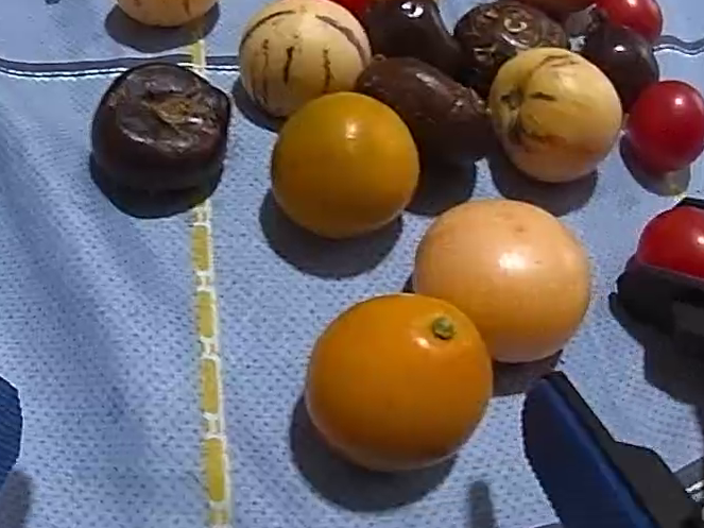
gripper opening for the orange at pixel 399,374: 1.4 inches.
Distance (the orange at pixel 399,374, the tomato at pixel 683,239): 3.8 inches.
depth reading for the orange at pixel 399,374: 4.5 inches.
